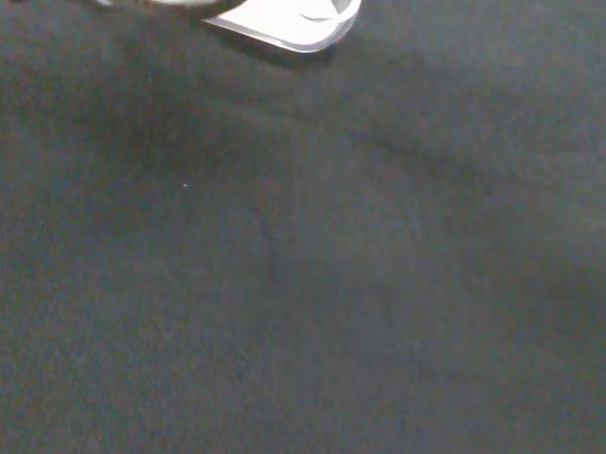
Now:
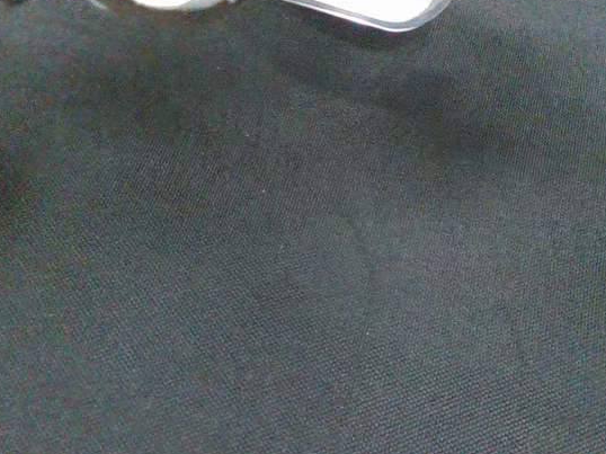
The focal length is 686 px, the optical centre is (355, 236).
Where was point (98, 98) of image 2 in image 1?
[45, 105]
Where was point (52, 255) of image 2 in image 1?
[3, 236]
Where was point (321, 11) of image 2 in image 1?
[242, 34]
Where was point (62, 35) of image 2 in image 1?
[15, 49]
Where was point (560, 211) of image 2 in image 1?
[433, 207]
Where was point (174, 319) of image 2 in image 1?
[105, 290]
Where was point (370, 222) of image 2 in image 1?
[274, 213]
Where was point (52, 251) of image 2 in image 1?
[3, 233]
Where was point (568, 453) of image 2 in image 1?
[423, 399]
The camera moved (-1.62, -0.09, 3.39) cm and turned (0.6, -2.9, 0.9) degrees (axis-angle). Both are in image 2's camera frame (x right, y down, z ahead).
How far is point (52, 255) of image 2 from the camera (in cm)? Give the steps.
Same point in image 1: (3, 236)
Lens distortion: small
Corrected for the turn = (3, 236) rotated by (-0.6, 2.9, -0.9) degrees = (46, 248)
Disparity in y = 248 - 255 = -7 px, too small to triangulate
Depth by eye ≈ 14.5 cm
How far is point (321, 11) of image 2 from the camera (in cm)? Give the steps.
Same point in image 1: (242, 34)
Lens distortion: small
Corrected for the turn = (242, 34) rotated by (-0.6, 2.9, -0.9) degrees = (275, 45)
Disparity in x = 275 - 321 = -46 px
Pixels from centre = 275 - 355 = -80 px
Depth = (focal length * move right - pixels from centre * move ahead) / disparity = (686 * (-1.62) - (-80) * 3.39) / (-46) = (-1111.32 - (-271.2)) / (-46) = -840.12 / (-46) = 18.3 cm
